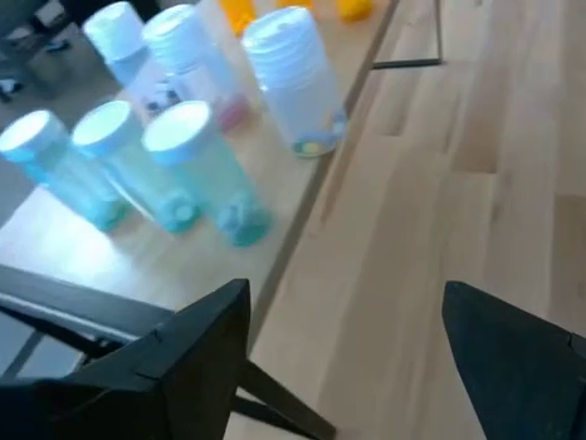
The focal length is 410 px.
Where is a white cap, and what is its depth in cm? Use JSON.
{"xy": [107, 130], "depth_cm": 15.6}
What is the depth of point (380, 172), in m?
0.386
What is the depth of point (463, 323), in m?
0.095
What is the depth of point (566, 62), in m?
0.398
